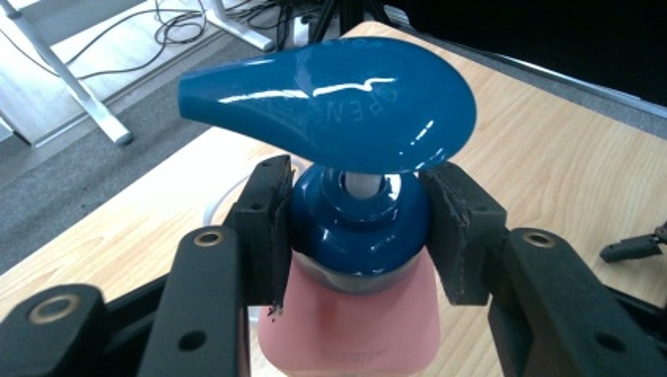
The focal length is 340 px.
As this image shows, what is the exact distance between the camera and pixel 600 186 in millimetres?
363

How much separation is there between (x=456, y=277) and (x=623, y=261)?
0.34 meters

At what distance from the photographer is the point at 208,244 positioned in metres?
0.07

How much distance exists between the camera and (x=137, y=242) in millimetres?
363

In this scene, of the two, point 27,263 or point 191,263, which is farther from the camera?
point 27,263

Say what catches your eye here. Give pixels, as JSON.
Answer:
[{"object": "glossy blue collar", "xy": [357, 228]}]

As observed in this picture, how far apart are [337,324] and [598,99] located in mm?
1543

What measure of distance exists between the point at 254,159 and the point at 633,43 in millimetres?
1287

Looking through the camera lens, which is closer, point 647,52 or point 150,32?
point 647,52

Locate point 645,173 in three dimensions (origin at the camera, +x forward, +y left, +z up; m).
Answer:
(0.367, -0.338, 0.017)

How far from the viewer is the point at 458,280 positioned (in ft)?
0.27

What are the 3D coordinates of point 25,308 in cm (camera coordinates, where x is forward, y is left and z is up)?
(5.5, 5.0, -2.0)

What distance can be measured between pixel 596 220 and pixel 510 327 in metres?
0.36

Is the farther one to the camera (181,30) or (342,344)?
(181,30)

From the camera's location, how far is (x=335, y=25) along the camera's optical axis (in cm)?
157.5

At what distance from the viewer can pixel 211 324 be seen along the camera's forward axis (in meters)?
0.05

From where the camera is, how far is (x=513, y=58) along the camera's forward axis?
1.32 metres

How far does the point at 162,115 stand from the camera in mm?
1423
